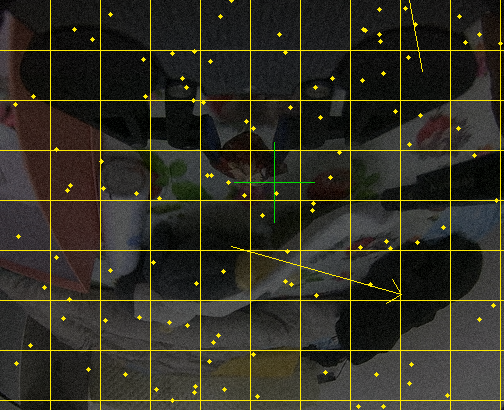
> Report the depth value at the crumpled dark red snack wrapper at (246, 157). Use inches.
Approx. 5.7in
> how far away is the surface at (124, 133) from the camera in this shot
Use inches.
Approx. 3.4in
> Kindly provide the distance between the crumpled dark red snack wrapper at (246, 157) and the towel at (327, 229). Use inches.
Approx. 4.1in
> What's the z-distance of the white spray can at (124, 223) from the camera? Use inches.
Approx. 9.4in
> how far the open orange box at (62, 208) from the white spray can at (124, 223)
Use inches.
Approx. 3.7in
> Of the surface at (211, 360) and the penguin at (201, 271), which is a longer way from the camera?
The surface at (211, 360)
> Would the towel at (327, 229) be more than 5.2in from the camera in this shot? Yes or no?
Yes
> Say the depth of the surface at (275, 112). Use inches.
Approx. 8.2in
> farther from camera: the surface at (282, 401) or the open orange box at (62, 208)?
The surface at (282, 401)
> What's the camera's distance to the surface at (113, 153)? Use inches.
Approx. 8.9in
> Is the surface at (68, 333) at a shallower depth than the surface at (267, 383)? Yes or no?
Yes
